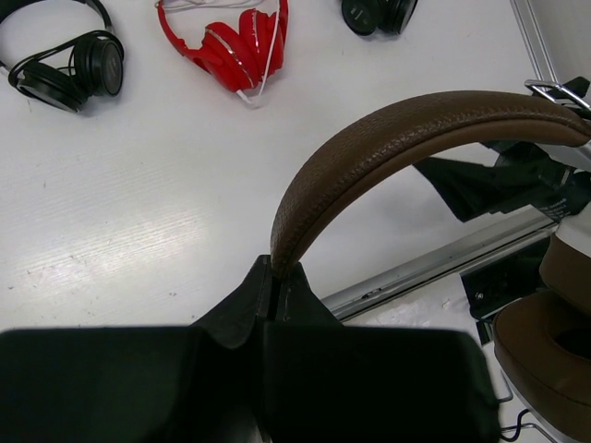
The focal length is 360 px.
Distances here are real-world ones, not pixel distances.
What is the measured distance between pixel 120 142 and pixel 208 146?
0.113 m

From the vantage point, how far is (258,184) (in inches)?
20.29

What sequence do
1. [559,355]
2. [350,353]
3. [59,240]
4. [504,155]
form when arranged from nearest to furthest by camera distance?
1. [350,353]
2. [559,355]
3. [504,155]
4. [59,240]

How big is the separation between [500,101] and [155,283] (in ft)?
1.501

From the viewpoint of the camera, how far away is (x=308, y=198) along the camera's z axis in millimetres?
107

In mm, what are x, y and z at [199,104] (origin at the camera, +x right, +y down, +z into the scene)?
(-135, -167, 504)

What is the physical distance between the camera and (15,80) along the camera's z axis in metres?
0.419

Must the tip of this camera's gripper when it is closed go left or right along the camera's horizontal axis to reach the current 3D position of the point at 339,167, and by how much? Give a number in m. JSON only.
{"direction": "right", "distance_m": 0.019}

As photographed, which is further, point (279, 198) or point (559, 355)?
point (279, 198)

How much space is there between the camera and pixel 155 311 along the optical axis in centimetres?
47.3

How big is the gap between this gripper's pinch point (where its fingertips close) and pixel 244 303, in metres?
0.055

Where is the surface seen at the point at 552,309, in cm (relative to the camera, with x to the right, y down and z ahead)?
(12.0, 4.0, 16.7)

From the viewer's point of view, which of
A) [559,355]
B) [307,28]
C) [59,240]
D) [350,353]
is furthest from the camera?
[307,28]

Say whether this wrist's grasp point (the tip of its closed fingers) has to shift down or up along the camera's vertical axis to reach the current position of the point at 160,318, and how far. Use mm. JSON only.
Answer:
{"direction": "down", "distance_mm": 107}

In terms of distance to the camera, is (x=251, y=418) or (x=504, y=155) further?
(x=504, y=155)

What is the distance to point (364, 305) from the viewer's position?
21.29 inches

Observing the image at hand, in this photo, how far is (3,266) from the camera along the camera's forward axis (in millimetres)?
435

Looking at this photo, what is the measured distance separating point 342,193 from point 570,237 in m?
0.122

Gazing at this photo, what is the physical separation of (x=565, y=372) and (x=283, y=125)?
0.454m

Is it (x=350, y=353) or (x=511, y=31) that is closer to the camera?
(x=350, y=353)

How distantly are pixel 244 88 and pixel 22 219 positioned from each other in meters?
0.324

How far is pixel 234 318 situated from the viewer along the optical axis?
8.4 cm

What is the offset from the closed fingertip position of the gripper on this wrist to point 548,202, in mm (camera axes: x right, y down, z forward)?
(220, -35, 154)

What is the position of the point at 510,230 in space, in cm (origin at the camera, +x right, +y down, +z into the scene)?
(36.4, 0.9, 61.1)

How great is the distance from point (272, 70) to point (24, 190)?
13.78 inches

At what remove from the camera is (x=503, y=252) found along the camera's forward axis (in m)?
0.592

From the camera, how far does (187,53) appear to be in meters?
0.464
